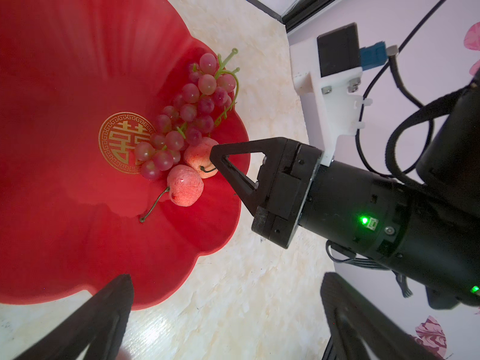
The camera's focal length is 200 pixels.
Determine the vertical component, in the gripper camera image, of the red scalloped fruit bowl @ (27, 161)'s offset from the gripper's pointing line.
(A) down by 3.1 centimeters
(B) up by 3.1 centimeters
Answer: B
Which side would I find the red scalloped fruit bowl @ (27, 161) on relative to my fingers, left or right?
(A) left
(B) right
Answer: A
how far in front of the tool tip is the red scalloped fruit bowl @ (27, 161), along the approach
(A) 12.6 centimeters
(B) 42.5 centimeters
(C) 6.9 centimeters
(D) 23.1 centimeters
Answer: C
